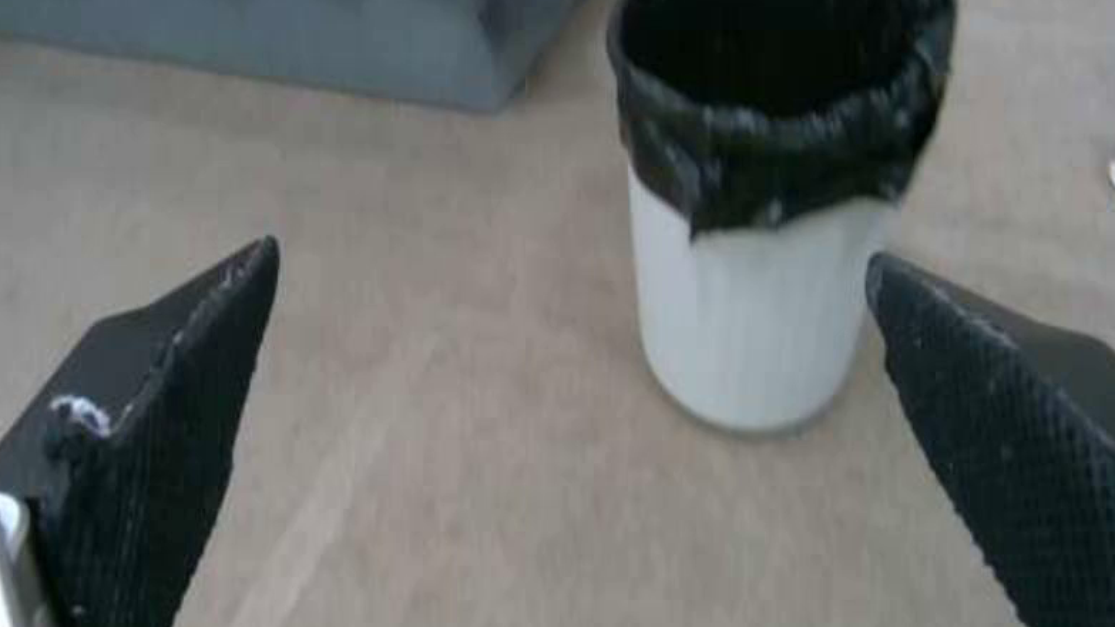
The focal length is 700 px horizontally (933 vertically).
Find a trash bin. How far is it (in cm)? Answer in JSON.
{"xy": [783, 57], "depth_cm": 63.6}
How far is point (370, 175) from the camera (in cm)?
95.0
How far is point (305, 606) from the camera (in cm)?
56.9
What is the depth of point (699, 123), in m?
0.461
